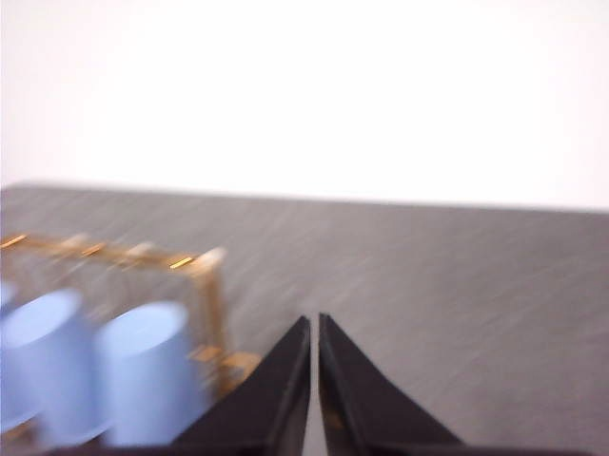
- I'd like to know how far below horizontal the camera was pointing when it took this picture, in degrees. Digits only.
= 52
